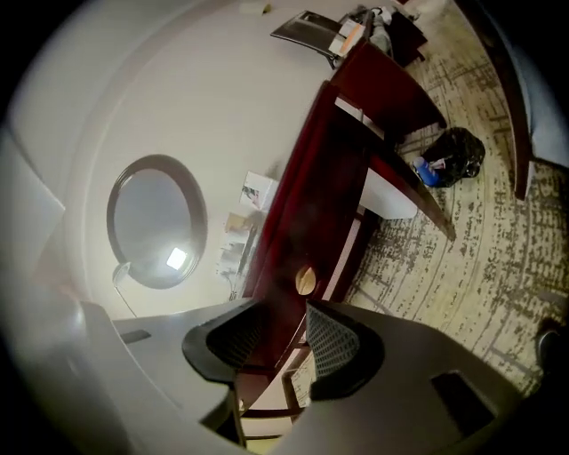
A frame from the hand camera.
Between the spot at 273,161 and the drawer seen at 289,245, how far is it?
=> Best guess: 63.4 centimetres.
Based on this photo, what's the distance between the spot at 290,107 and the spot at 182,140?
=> Approximately 63.7 centimetres.
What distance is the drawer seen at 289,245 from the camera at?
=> Maybe 15.8 centimetres.
